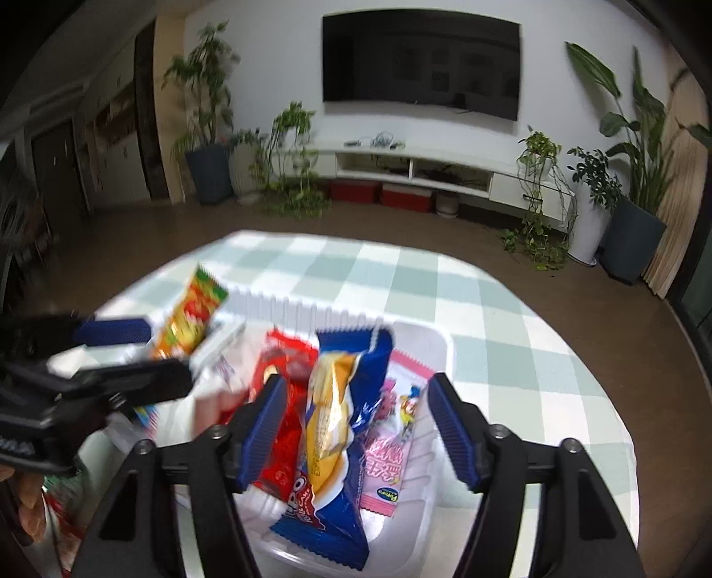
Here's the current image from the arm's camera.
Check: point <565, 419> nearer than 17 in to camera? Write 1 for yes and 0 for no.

1

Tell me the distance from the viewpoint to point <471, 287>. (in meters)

0.320 m.

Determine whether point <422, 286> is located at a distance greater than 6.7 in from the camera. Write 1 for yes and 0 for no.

1

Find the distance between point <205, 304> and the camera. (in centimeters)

20.3 cm.

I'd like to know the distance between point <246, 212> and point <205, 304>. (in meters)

1.869 m.

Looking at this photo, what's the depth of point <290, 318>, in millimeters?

262 mm.

